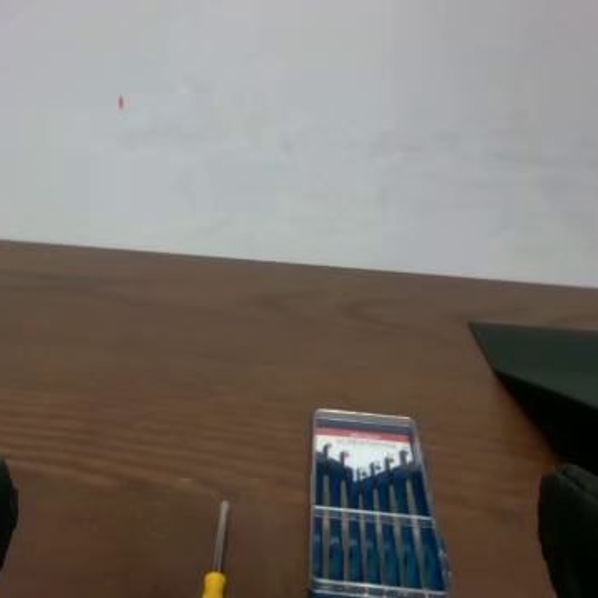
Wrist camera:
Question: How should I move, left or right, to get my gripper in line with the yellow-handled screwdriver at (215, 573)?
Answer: Left for the yellow-handled screwdriver at (215, 573).

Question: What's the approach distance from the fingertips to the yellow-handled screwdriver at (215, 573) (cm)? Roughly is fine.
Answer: Something like 11 cm.

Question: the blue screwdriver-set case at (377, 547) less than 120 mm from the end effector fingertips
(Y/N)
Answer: N

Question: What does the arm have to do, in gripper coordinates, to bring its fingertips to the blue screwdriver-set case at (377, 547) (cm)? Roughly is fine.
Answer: The TCP reaches the blue screwdriver-set case at (377, 547) after a tool-frame translation of 5 cm to the right, 17 cm down and 12 cm forward.

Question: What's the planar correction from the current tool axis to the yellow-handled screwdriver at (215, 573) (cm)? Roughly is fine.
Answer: It's 3 cm to the left and 16 cm down.

